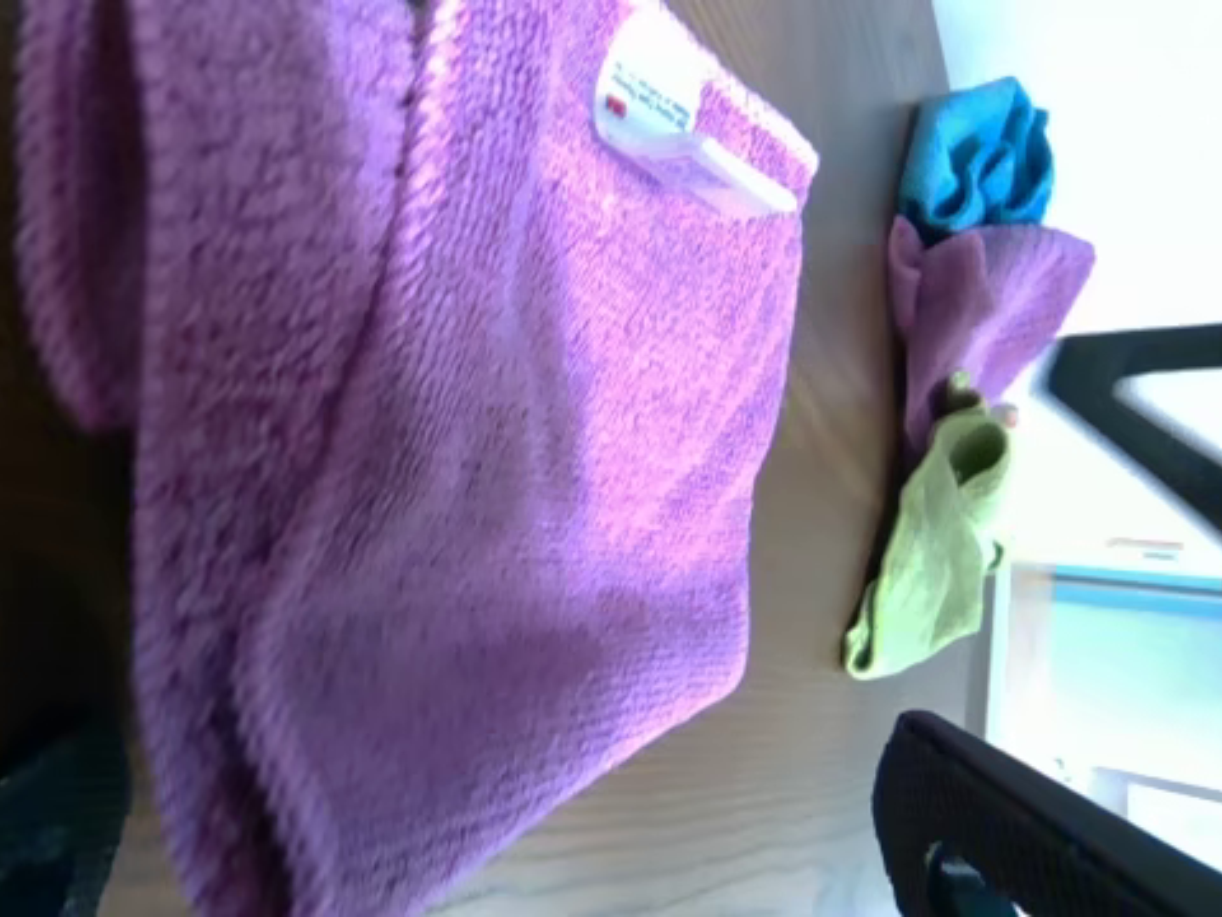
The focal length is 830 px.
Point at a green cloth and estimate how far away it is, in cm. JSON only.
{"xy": [920, 615], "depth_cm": 45.9}
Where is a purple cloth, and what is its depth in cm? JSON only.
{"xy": [986, 289], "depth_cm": 44.0}
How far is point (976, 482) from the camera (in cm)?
48.0
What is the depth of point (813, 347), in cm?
33.2
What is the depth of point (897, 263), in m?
0.439
